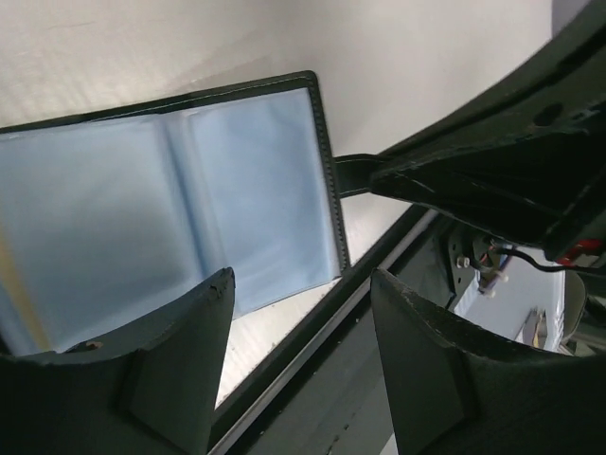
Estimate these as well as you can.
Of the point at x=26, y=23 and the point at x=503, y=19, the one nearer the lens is the point at x=26, y=23.
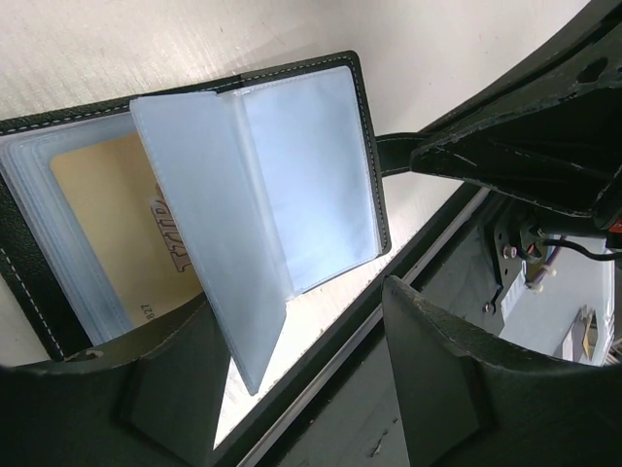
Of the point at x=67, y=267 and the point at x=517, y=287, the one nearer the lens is the point at x=67, y=267.
